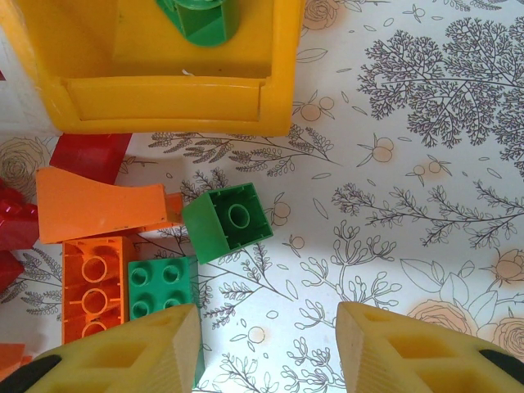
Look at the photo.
In which direction, left or right, would the orange block seen at (95, 262) travel across the frame if it were brought toward the middle?
right
Should I tell a person facing the camera to turn to their right from the green lego seen at (224, 220) to find the orange block seen at (95, 262)?
yes
